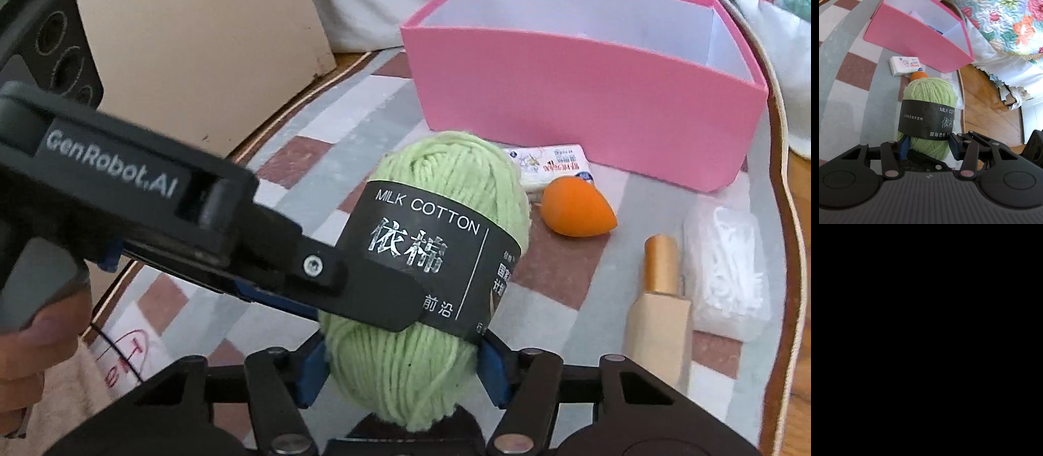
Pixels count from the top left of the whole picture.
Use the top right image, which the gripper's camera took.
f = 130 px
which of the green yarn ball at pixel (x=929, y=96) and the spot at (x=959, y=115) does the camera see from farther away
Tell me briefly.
Probably the spot at (x=959, y=115).
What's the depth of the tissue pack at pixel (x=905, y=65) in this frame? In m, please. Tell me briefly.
The depth is 0.264 metres.
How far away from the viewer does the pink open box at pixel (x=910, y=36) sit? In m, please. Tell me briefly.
Roughly 0.235 metres from the viewpoint.
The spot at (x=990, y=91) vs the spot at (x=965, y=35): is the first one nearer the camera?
no
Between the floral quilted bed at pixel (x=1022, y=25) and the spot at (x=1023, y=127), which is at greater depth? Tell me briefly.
The more distant is the spot at (x=1023, y=127).
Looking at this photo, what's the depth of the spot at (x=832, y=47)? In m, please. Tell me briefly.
Somewhere near 0.170 metres.
